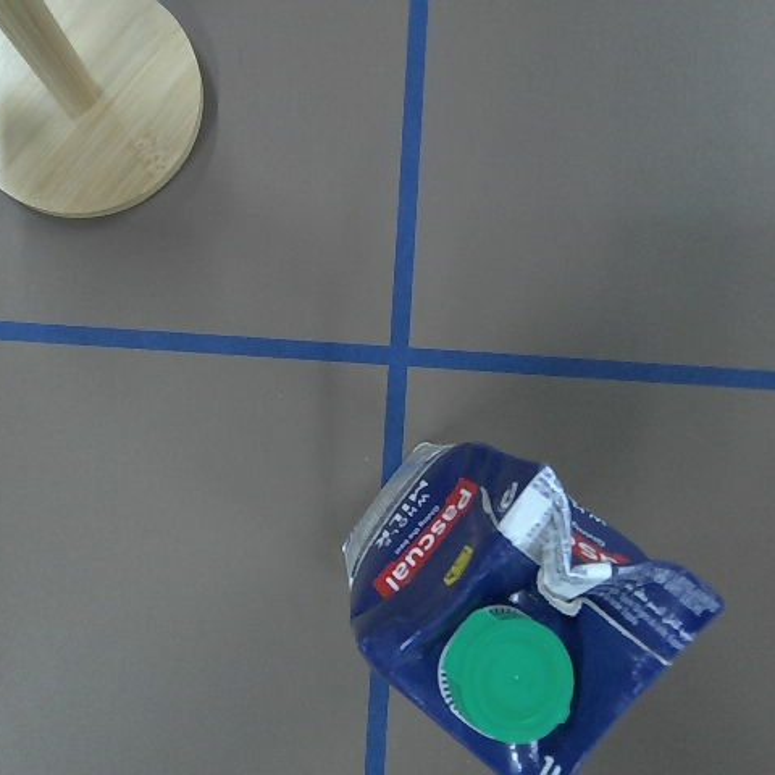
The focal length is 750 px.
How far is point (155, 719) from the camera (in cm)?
37.5
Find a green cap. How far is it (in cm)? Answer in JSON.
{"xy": [506, 675], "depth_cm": 18.4}
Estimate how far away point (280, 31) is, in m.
0.40
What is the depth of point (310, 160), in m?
0.39
